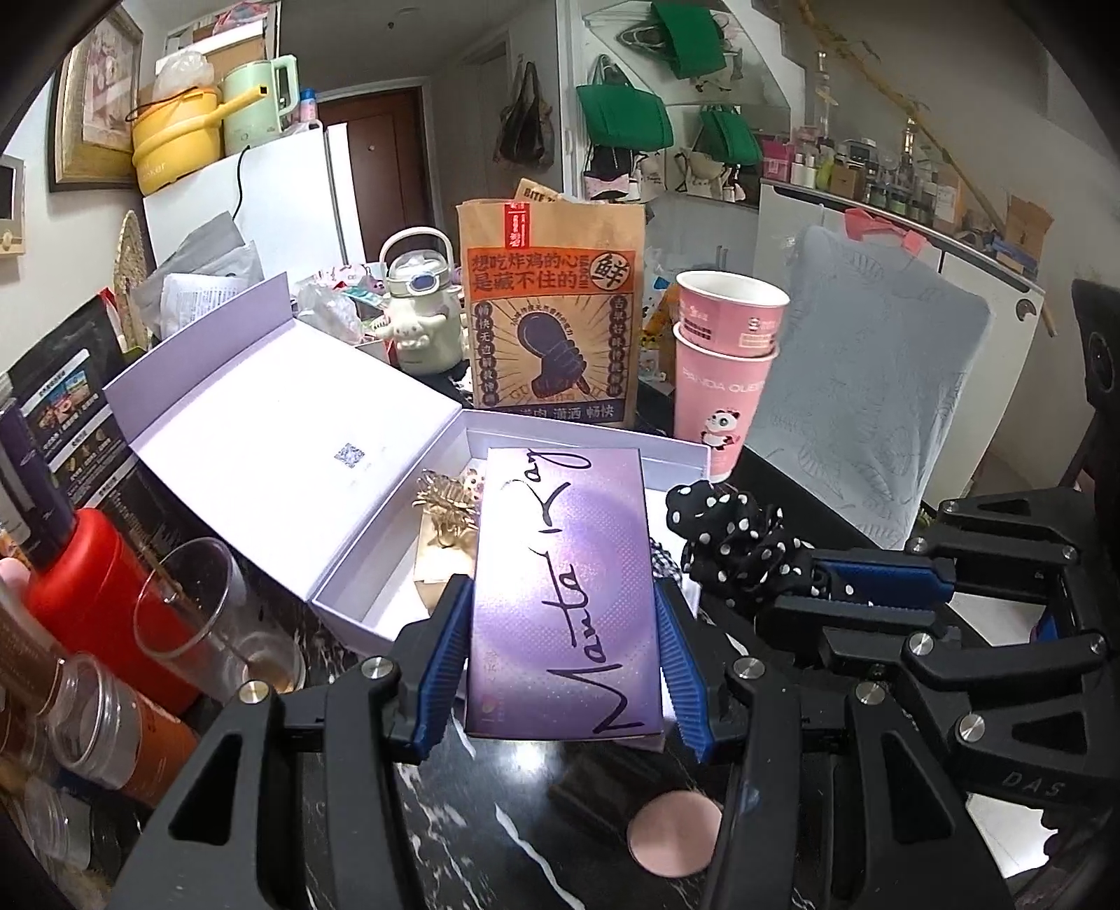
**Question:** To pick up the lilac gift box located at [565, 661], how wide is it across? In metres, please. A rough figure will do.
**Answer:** Roughly 0.05 m.

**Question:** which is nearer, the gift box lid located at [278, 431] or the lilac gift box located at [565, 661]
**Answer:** The lilac gift box.

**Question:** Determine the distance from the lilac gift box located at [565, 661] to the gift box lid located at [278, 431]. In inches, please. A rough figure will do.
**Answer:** Roughly 12 in.

